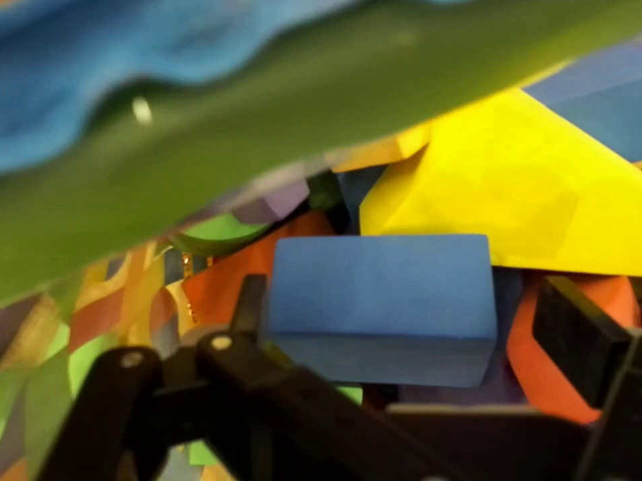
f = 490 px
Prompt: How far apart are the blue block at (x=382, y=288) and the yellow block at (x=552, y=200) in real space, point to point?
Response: 2.7 in.

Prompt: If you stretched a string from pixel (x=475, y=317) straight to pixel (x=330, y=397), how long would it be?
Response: 3.4 in.

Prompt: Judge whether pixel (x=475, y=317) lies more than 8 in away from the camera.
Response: No.

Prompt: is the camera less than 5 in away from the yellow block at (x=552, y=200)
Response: No.

